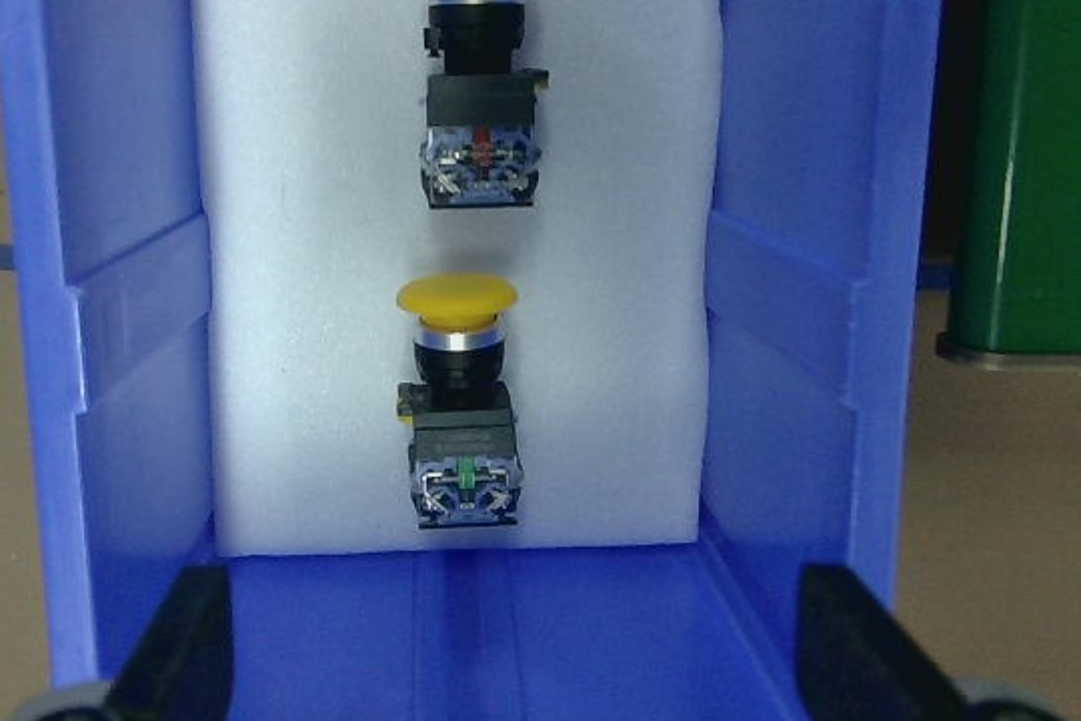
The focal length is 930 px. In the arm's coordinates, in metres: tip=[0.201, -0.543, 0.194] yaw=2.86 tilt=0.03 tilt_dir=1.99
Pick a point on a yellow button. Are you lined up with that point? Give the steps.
Yellow button: pixel (451, 301)
Spot straight below the gripper: (485, 378)
Gap right in the picture ≈ -0.010 m
Gap up in the picture ≈ 0.025 m
Picture right, in the arm's axes = (cos(yaw), sin(yaw)) = (cos(2.86), sin(2.86)) = (-0.961, 0.278)
Picture up, in the arm's axes = (-sin(yaw), cos(yaw)) = (-0.278, -0.961)
Move = gap right × picture right + gap up × picture up = -0.010 × (-0.961, 0.278) + 0.025 × (-0.278, -0.961) = (0.003, -0.027) m
Target = tip + move = (0.201, -0.543) + (0.003, -0.027) = (0.204, -0.570) m
Length of the move = √(0.003² + (-0.027)²) = 0.027 m
Lined up (within 0.02 m)? 0.027 ≥ 0.02, so no
